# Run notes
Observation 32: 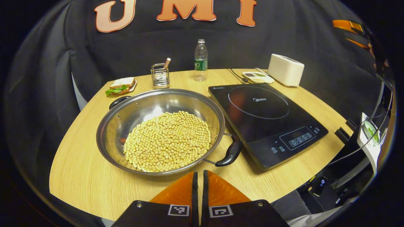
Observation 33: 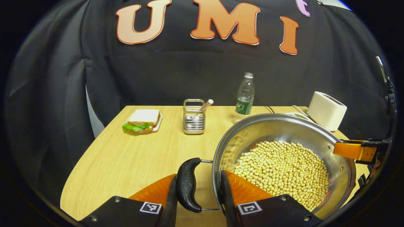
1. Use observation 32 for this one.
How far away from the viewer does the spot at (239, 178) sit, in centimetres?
22.5 cm.
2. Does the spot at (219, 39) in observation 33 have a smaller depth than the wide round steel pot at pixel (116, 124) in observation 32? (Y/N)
N.
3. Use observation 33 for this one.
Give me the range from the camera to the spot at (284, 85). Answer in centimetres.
72.0 cm.
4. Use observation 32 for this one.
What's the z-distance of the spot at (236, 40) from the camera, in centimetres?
75.1 cm.
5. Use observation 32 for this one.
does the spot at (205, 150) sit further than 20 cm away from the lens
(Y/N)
Y.
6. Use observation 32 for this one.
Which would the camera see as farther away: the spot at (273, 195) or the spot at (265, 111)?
The spot at (265, 111).
